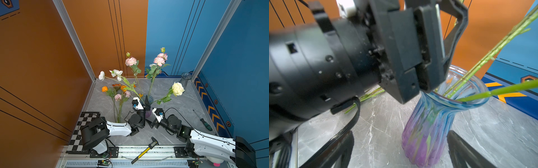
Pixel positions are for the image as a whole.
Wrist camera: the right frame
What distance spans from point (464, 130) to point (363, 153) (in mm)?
323

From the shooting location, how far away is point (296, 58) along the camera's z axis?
0.169 ft

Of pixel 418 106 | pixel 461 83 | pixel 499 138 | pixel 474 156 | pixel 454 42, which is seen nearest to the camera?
pixel 474 156

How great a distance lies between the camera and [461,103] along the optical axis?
0.351 ft

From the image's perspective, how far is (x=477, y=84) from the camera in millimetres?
142

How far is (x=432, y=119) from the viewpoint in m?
0.155

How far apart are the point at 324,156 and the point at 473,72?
0.643 feet

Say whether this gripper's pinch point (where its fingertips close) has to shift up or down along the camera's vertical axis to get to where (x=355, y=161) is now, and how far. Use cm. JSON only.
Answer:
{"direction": "down", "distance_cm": 13.5}

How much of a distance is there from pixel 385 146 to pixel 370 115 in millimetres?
108

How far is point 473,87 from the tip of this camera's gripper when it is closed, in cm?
13.1

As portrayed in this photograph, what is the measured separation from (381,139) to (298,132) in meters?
0.237

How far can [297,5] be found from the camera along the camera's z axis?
40.6cm

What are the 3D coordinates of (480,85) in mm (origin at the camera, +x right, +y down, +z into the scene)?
(118, 5, 138)

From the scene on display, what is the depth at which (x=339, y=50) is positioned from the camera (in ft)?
0.190

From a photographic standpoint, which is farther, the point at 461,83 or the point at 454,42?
the point at 461,83

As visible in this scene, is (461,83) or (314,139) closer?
(461,83)

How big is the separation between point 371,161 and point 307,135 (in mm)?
201

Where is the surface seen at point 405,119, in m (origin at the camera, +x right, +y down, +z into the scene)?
(0.020, 0.124, 0.330)

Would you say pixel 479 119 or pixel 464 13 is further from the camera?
pixel 479 119

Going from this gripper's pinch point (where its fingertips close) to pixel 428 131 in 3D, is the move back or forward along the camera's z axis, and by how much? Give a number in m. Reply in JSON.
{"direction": "forward", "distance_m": 0.075}

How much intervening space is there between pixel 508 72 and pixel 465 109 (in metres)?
0.527

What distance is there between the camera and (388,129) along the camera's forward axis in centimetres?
29.8

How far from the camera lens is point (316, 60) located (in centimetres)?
5.4

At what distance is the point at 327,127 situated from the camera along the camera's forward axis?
0.944 feet

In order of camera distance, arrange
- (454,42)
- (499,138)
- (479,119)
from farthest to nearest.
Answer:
(479,119) → (499,138) → (454,42)

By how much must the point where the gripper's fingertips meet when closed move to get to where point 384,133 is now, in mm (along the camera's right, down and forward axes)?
(-47, 100, 192)

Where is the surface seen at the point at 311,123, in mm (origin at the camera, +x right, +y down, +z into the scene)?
(-273, 125, 292)
